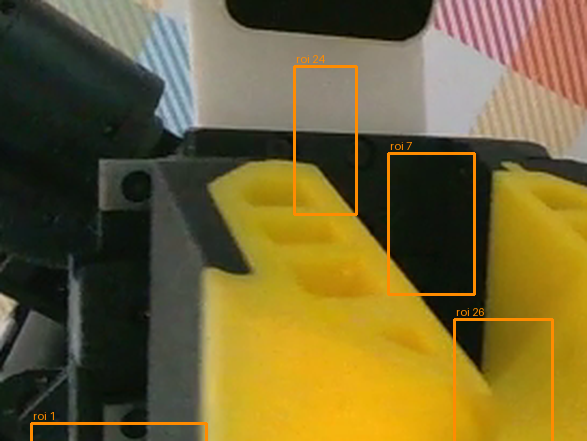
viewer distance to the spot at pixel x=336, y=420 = 9.8 cm
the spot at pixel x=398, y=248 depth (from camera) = 17.0 cm
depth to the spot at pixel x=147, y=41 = 66.6 cm
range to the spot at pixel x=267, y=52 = 17.1 cm
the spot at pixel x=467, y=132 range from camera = 69.6 cm
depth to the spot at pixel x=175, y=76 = 67.5 cm
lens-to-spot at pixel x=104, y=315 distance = 15.9 cm
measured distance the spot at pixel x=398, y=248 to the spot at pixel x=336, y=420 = 7.5 cm
